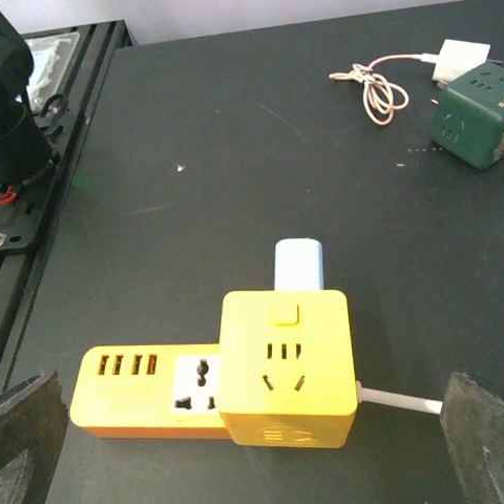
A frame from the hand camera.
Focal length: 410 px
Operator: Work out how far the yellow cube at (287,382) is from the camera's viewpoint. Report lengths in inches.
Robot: 6.9 in, roughly.
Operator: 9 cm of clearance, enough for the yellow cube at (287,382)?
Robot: Yes
